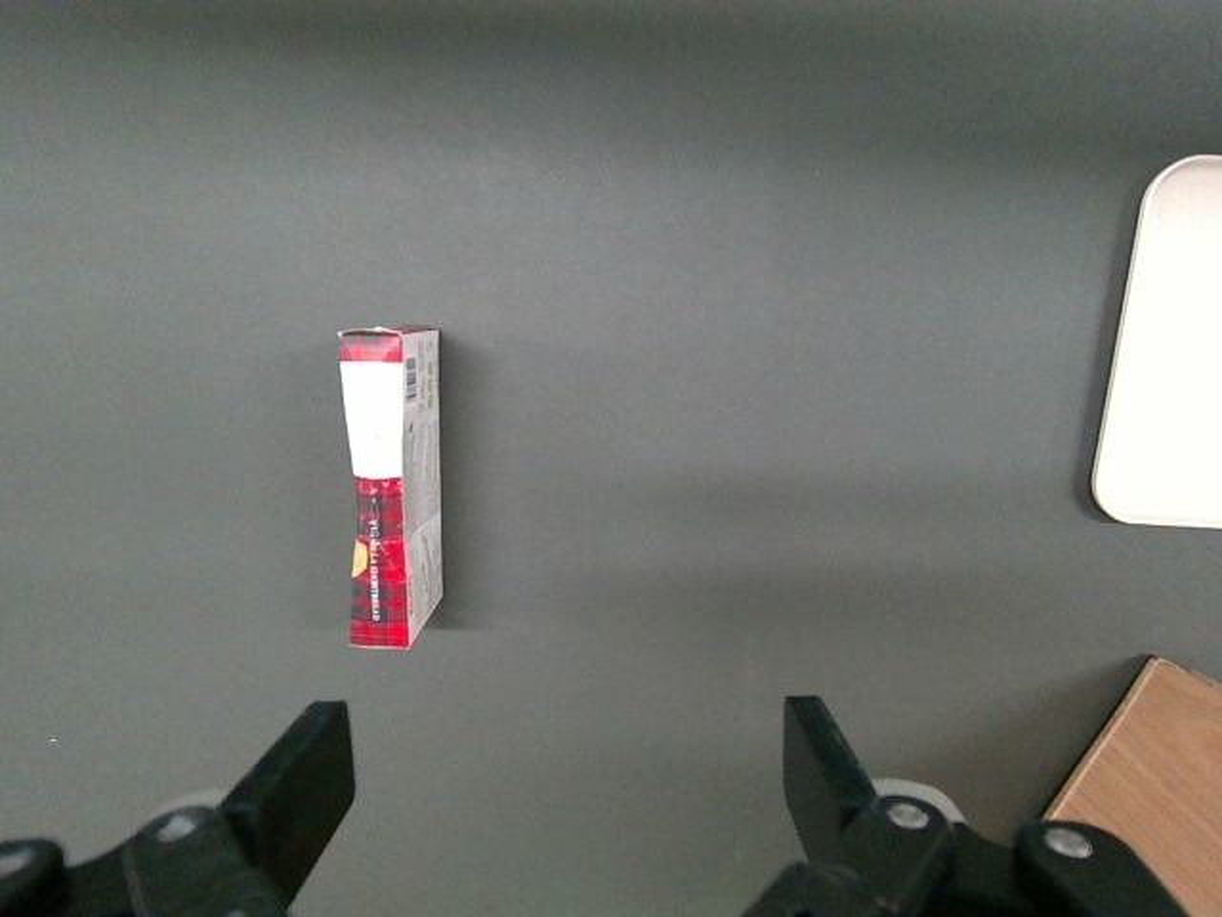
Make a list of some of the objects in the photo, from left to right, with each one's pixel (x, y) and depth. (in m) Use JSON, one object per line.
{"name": "red and white box", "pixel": [390, 377], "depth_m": 0.426}
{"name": "brown wooden board", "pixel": [1152, 778], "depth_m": 0.535}
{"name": "white tray", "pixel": [1159, 447], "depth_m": 0.535}

